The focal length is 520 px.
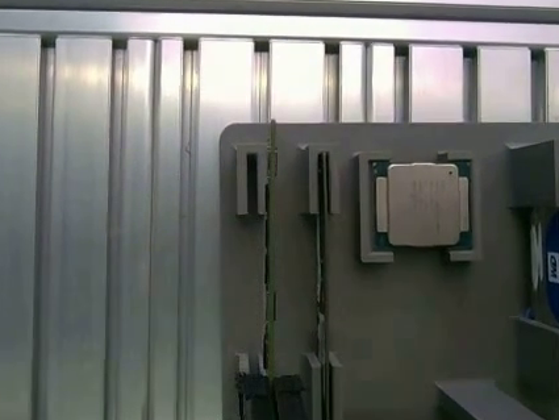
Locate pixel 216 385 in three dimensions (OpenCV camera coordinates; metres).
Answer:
(-0.034, 0.095, 0.281)

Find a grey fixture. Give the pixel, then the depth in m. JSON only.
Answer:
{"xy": [404, 324], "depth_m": 0.285}

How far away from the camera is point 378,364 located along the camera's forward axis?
11.17 inches

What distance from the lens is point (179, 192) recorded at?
0.284 metres

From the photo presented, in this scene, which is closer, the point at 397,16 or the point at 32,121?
the point at 32,121

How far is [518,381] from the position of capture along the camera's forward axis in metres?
0.292

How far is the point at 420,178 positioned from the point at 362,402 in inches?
4.84

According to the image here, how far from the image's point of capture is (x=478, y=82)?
0.986 ft

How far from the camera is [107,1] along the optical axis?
0.284m

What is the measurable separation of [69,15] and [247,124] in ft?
0.385

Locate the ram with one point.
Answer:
(271,257)

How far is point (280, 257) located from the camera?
27.8 cm

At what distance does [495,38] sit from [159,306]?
243 millimetres

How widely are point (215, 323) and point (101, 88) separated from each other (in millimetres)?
143

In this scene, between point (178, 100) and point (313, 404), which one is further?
point (178, 100)

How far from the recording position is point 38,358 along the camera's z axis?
27.7cm

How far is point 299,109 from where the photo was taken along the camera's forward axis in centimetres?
28.9

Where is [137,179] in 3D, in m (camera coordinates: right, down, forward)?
(-0.079, -0.017, 0.282)
